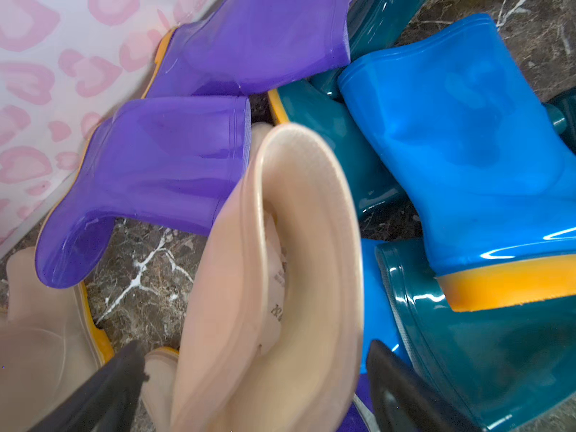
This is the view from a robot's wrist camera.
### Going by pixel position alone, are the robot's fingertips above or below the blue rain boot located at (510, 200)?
below

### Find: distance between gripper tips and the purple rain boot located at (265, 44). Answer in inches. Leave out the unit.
11.0

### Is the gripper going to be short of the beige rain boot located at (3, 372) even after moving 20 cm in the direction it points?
no

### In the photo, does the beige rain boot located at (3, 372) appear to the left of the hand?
yes

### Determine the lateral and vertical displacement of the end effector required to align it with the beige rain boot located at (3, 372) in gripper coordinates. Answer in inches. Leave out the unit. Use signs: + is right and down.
-10.2, 6.3

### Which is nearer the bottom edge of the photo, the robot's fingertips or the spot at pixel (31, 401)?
the spot at pixel (31, 401)

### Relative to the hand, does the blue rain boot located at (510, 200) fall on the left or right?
right

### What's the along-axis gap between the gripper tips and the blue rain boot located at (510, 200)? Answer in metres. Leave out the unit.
0.110

